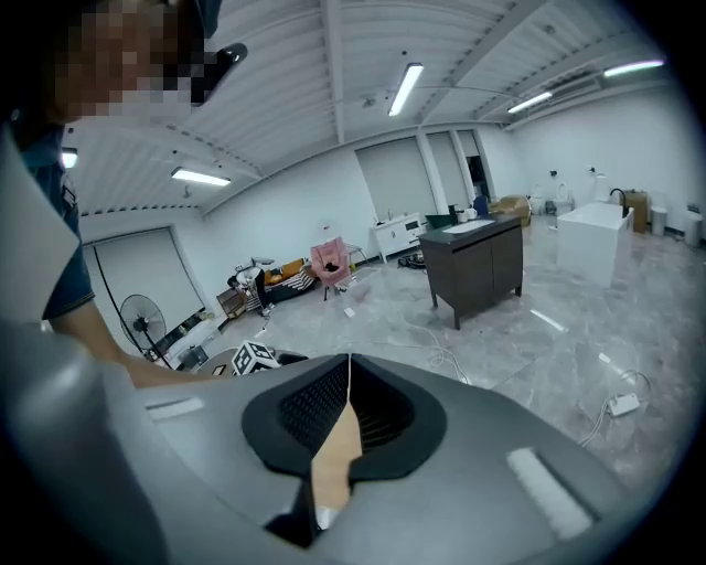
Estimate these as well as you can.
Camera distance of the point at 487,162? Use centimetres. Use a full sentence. In this image, the depth of the point at 487,162 is roughly 325.3 centimetres.
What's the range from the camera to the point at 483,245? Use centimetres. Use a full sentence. In camera coordinates, the point at 483,245 has a depth of 100.2 centimetres.
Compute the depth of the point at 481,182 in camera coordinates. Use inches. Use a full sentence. Looking through the camera, the point at 481,182 is about 142.2 inches away.
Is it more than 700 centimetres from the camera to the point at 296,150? no
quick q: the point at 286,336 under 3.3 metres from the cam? yes
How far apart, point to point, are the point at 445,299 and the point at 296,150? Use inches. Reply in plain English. Straight-line distance, the point at 445,299 to the point at 296,150: 148.9 inches.
